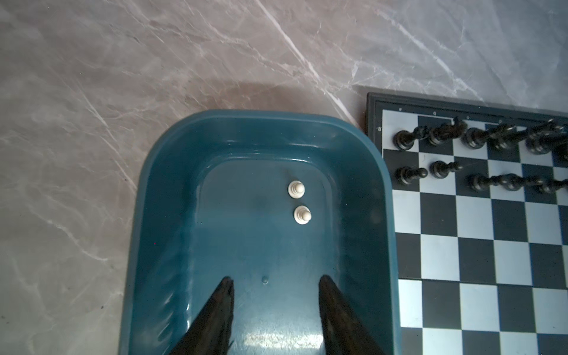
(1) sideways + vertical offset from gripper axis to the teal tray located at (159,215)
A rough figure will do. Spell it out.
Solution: left eight centimetres and up zero centimetres
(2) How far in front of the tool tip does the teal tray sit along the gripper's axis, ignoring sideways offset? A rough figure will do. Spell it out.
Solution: five centimetres
